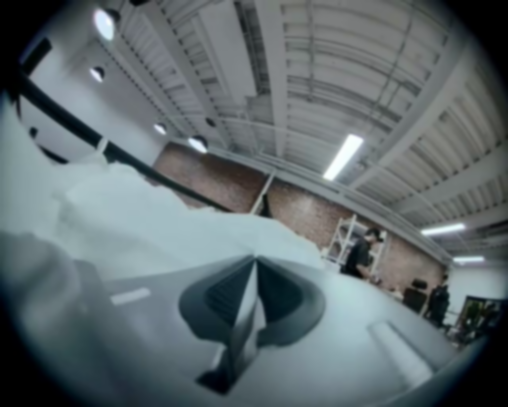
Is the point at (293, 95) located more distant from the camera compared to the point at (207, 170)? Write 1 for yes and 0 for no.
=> 0
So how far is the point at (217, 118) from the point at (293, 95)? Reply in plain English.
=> The distance separating the point at (217, 118) and the point at (293, 95) is roughly 1.85 m.
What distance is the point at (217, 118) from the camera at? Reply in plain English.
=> From the viewpoint of this photo, the point at (217, 118) is 2.52 m away.
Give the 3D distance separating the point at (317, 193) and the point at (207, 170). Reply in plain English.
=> The direct distance between the point at (317, 193) and the point at (207, 170) works out to 3.50 m.
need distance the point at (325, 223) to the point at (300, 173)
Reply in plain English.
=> Straight-line distance, the point at (325, 223) to the point at (300, 173): 1.42 m.
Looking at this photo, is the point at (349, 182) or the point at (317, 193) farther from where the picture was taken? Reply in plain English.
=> Given the point at (349, 182) and the point at (317, 193), the farther one from the lens is the point at (317, 193).
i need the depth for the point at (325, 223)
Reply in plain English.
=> The distance between the lens and the point at (325, 223) is 2.77 m.
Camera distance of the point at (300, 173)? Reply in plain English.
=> Along the camera's viewing axis, the point at (300, 173) is 2.99 m out.
